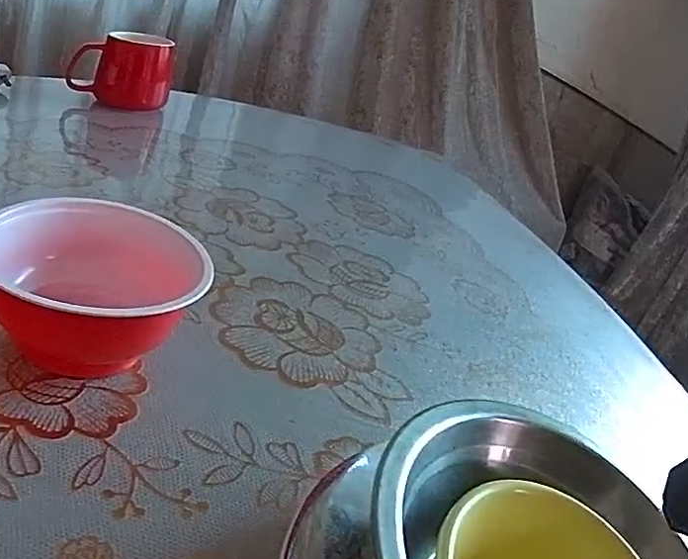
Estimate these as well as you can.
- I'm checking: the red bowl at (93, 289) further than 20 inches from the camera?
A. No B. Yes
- A
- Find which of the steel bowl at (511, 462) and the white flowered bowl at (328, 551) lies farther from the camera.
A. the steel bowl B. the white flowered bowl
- A
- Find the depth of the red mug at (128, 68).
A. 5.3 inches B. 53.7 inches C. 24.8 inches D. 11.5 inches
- C
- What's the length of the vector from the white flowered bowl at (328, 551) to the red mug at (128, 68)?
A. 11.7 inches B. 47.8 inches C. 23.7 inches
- C
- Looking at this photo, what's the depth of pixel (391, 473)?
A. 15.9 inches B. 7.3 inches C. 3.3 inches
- B
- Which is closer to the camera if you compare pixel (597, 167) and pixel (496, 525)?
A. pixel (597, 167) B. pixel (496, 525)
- B
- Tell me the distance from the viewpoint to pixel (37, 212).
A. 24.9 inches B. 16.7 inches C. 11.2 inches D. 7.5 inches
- C
